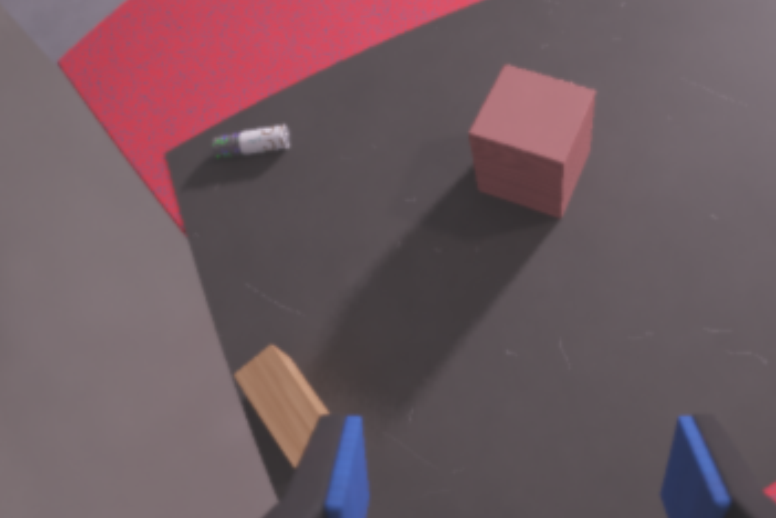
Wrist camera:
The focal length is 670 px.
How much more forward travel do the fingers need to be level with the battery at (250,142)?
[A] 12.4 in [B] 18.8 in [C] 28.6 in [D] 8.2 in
[A] 12.4 in
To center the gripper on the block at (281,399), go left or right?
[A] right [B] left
[B] left
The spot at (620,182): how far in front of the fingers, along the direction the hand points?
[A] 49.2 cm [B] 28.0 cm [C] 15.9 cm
[B] 28.0 cm
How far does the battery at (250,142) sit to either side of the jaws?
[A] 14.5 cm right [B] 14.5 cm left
[B] 14.5 cm left
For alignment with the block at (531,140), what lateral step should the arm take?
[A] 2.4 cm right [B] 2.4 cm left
[A] 2.4 cm right
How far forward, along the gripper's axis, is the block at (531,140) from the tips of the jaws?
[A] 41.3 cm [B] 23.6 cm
[B] 23.6 cm
